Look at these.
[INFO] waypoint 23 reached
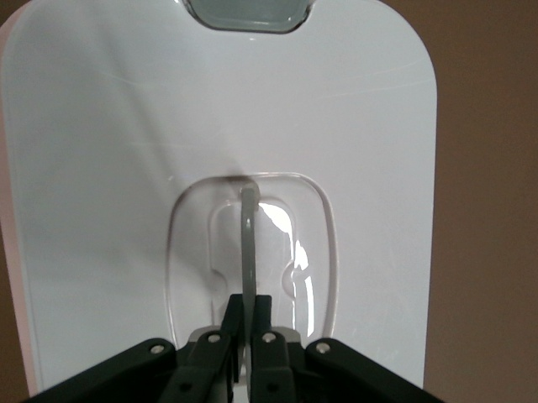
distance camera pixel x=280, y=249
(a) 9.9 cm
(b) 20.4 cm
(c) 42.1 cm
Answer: b
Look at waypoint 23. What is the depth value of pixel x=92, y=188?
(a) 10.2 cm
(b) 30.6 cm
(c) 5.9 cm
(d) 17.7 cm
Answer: d
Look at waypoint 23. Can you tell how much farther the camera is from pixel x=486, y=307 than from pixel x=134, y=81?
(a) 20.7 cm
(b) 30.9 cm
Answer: a
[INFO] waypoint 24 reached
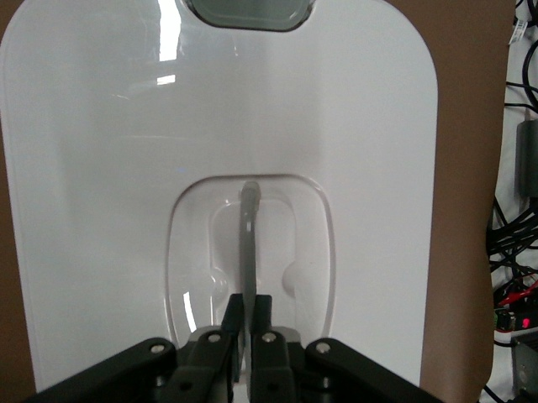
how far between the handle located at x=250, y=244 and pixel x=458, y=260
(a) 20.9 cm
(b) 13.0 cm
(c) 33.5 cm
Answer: c
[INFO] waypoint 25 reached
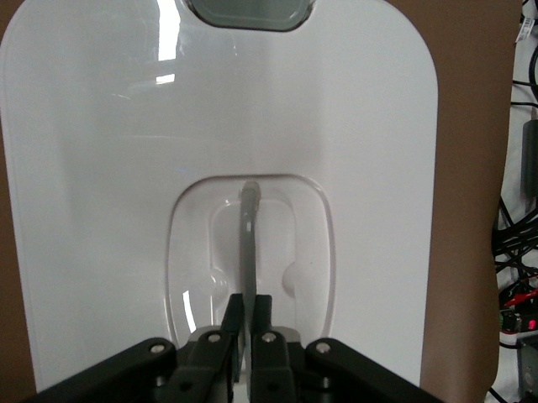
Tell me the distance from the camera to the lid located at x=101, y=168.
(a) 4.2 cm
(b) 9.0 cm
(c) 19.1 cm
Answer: c
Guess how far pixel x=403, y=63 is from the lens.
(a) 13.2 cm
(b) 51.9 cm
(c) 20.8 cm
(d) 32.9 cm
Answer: c
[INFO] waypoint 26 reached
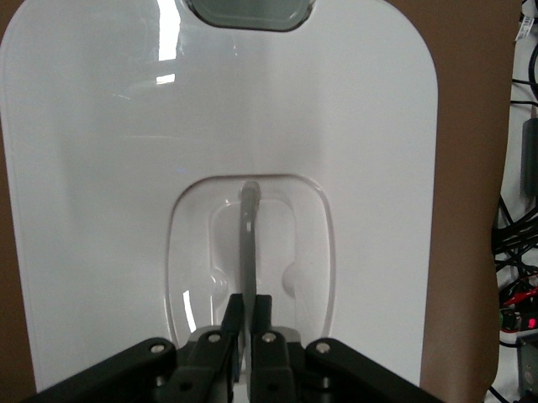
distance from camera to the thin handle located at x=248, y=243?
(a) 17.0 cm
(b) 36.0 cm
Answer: a
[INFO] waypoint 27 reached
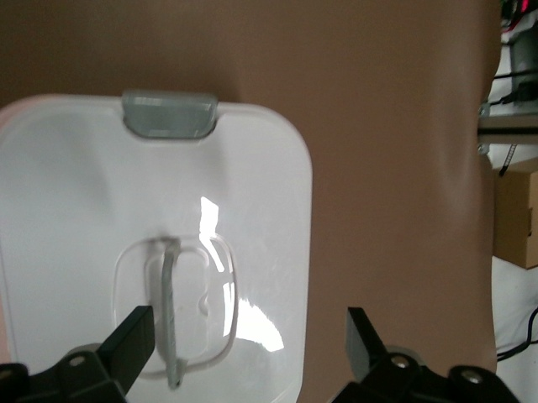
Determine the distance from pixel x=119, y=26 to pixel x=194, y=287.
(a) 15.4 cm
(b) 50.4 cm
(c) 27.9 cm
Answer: c
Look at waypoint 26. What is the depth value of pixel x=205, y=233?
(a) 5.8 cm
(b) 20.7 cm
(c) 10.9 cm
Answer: b
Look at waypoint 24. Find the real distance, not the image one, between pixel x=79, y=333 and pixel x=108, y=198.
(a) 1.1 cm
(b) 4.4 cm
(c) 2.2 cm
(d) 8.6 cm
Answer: d
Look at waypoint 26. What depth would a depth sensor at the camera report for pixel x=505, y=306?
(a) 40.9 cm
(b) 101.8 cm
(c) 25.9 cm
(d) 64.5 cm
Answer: a
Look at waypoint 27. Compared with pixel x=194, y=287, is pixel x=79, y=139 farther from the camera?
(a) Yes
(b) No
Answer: b
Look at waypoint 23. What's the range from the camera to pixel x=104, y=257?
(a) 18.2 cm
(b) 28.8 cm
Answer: a
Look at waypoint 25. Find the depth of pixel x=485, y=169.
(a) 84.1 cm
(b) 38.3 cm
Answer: b
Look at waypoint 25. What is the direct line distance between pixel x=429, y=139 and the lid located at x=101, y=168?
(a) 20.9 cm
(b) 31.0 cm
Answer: a
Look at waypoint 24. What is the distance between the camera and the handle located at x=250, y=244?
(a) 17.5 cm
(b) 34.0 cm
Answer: a
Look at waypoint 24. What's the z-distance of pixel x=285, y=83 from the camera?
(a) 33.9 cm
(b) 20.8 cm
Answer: b
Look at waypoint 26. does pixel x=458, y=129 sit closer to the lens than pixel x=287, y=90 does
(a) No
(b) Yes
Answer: a
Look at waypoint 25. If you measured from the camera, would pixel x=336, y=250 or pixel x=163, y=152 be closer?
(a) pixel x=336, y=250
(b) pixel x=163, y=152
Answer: b
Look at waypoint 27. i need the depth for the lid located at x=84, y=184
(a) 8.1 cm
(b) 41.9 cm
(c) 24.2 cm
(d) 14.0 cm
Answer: c
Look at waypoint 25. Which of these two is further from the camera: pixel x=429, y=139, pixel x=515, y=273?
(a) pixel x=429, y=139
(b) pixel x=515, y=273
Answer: b
